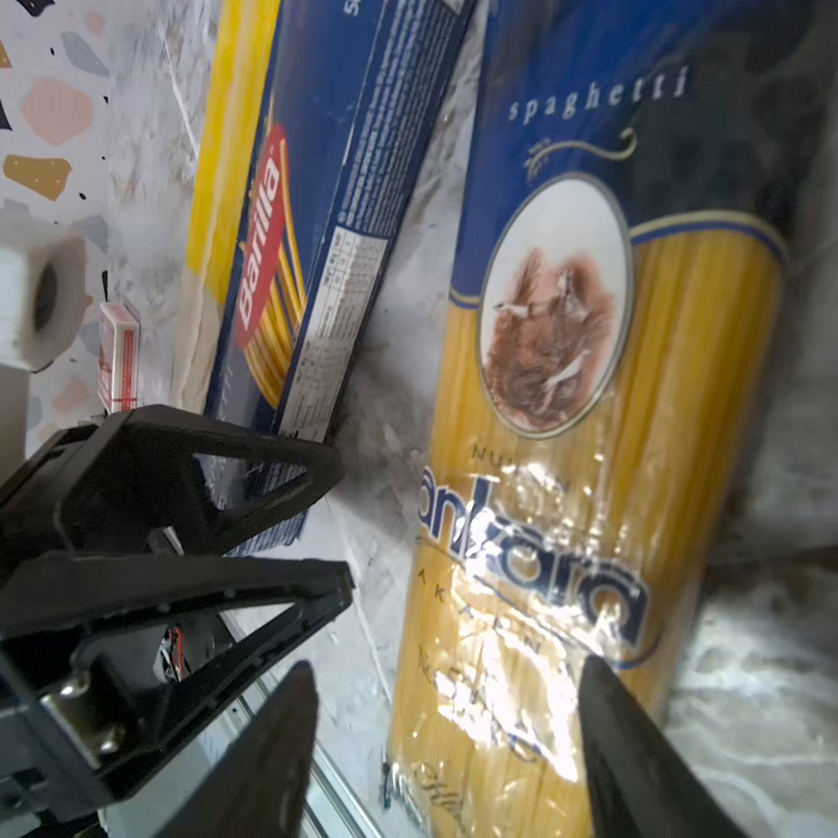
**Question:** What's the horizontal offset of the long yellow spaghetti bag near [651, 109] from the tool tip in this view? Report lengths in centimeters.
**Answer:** right 4.0 centimeters

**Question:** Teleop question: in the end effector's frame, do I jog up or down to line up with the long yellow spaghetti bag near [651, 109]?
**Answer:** up

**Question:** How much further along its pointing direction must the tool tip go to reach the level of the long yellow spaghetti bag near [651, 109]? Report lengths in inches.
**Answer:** 1.9 inches

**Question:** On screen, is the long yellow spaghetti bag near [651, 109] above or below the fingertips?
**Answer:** above

